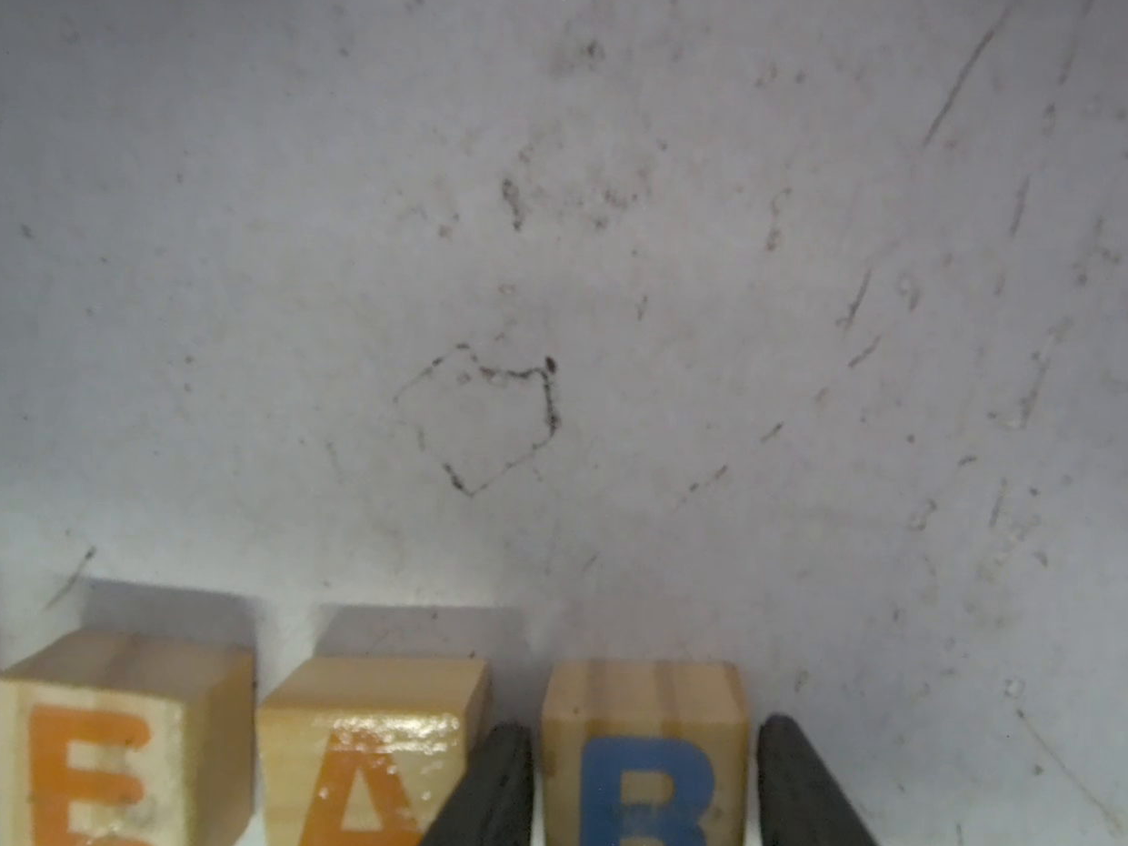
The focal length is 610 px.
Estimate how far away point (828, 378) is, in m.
0.094
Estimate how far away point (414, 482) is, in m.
0.097
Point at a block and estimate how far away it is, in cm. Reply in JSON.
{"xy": [640, 723], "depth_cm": 8.7}
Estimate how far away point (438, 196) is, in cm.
9.2
